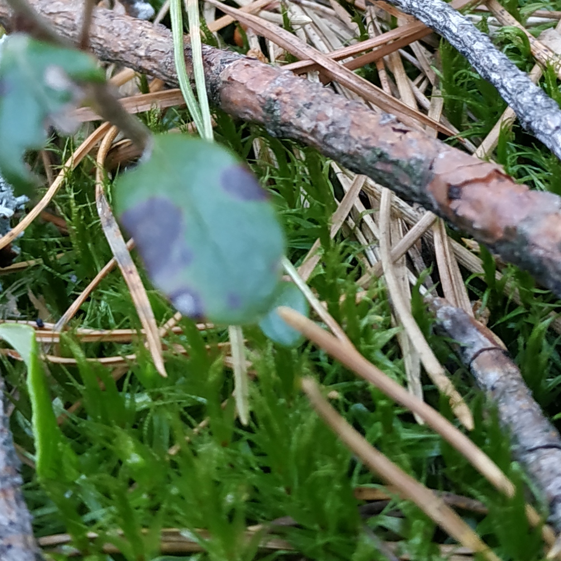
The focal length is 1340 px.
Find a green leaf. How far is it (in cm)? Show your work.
Pixel: (203, 229)
Edges: (152, 142), (258, 318)
Span in the image = sqrt((258 - 152)^2 + (318 - 142)^2) = 205 px
True span ≈ 1.8 cm
Distance = focal length * true span / span in the image = 1340 * 1.8 / 205 = 11.8 cm
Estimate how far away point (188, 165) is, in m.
0.120
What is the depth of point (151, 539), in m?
0.134
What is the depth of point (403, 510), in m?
0.134
